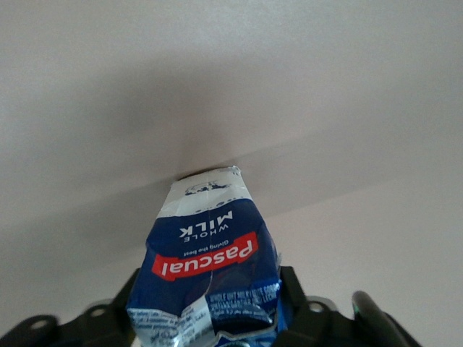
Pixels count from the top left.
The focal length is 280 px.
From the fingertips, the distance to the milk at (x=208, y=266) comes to 3.8 cm.
